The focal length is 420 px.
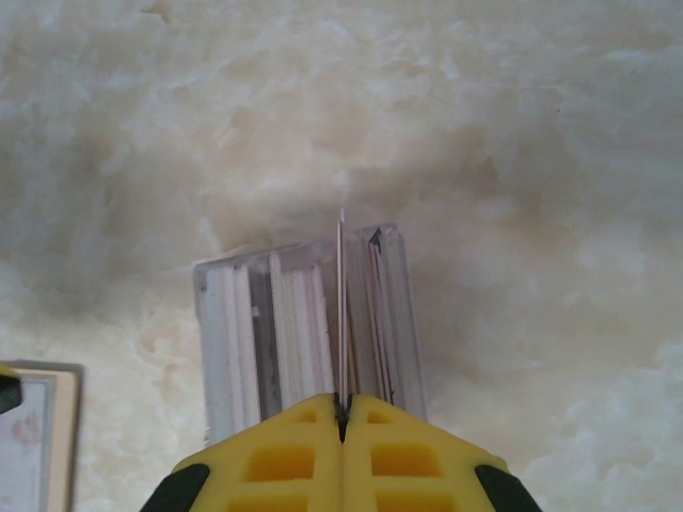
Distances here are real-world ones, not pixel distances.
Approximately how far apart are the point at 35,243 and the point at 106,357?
100 mm

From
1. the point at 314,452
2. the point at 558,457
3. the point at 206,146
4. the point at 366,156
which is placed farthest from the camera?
the point at 206,146

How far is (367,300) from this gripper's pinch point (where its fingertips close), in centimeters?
4.7

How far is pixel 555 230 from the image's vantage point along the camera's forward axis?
0.646 feet

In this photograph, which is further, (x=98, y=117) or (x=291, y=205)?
(x=98, y=117)

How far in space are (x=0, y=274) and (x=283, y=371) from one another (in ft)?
0.854

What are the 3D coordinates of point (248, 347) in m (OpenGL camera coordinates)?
(-0.038, -0.035, -0.171)

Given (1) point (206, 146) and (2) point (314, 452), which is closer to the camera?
(2) point (314, 452)

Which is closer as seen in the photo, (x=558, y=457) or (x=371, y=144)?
(x=558, y=457)

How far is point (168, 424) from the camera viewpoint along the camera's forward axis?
0.241 m

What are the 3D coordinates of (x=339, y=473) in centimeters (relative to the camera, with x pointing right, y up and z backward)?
(0.0, -3.1, -6.2)

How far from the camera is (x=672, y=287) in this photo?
0.595 feet

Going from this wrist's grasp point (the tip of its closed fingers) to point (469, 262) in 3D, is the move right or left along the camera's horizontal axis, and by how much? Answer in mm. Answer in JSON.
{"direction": "right", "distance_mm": 62}

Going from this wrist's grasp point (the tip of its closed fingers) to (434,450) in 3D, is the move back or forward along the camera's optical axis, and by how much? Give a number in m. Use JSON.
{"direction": "back", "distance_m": 0.026}

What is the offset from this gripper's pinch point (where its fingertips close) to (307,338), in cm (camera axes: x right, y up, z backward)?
(-1.3, 0.7, -6.0)

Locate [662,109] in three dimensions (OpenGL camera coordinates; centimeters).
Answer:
(14.7, 7.0, -19.1)

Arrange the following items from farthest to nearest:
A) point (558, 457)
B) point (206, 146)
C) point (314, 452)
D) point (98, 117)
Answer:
1. point (98, 117)
2. point (206, 146)
3. point (558, 457)
4. point (314, 452)

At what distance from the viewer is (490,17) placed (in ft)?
0.714

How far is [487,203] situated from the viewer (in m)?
0.207

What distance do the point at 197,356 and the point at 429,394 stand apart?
13.1cm

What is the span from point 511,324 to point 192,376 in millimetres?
175

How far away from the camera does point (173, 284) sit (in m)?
0.251

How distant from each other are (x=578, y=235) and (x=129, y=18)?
1.029 ft

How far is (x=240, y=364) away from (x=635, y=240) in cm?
18.2

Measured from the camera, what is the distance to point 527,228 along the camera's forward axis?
0.200 meters

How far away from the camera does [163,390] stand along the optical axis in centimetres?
24.5

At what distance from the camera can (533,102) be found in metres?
0.207
